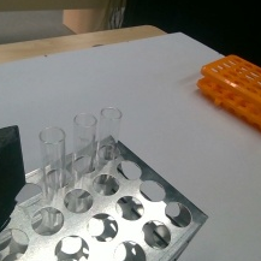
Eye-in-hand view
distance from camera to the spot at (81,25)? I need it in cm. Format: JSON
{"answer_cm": 207.1}
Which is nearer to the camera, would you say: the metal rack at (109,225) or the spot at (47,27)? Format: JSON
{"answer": "metal rack at (109,225)"}
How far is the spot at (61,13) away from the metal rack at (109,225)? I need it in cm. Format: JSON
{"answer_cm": 256.6}
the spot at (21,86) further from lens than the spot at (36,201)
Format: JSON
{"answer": true}
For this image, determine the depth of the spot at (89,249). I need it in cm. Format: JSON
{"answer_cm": 14.5}
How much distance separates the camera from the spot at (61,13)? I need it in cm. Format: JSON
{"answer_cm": 237.5}
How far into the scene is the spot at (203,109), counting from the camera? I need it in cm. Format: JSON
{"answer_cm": 42.4}
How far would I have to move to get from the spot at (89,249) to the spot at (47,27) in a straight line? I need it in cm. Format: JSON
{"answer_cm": 229.4}
